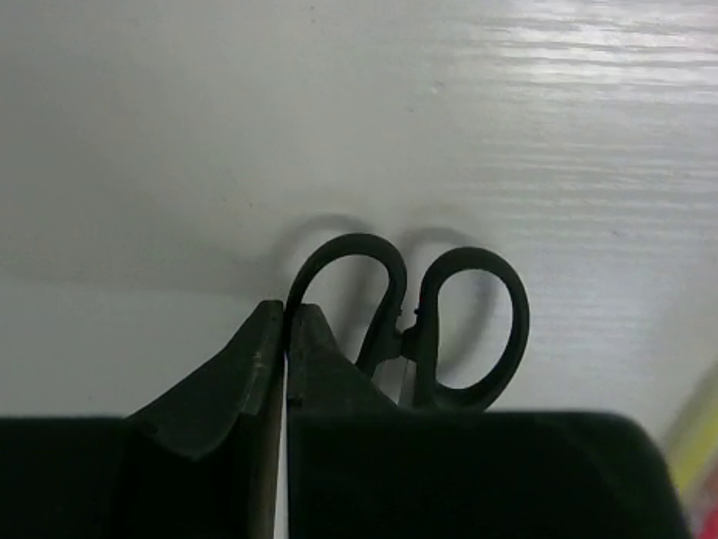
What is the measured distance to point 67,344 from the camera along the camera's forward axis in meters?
0.159

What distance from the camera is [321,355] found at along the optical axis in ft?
0.348

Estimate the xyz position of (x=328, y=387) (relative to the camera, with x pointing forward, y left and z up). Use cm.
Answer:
(9.1, 0.5, -1.8)

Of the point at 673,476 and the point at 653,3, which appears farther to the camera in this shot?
the point at 673,476

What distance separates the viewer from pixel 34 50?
127 millimetres

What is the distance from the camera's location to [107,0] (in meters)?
0.124

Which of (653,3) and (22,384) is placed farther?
(22,384)

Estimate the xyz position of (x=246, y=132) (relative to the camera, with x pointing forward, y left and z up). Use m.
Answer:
(0.137, 0.026, 0.032)

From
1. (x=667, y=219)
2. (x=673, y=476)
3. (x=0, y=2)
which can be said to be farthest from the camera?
(x=673, y=476)

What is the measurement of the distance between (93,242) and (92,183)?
0.61 inches

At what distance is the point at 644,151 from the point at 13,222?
153 mm

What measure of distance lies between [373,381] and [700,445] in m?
0.097

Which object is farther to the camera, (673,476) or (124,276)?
(673,476)

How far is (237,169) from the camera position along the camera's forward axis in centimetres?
14.1

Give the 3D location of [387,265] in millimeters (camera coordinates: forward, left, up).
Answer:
(145, -7, 1)

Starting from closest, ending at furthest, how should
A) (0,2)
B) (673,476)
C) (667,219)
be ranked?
(0,2) < (667,219) < (673,476)

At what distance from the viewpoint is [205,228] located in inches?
5.78

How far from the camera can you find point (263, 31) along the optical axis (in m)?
0.128

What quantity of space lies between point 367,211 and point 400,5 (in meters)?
0.047

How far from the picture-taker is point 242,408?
0.083 metres

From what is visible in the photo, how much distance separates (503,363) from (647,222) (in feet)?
0.160

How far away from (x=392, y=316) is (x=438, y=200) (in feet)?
0.099

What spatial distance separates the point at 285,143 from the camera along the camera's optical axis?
0.139 metres
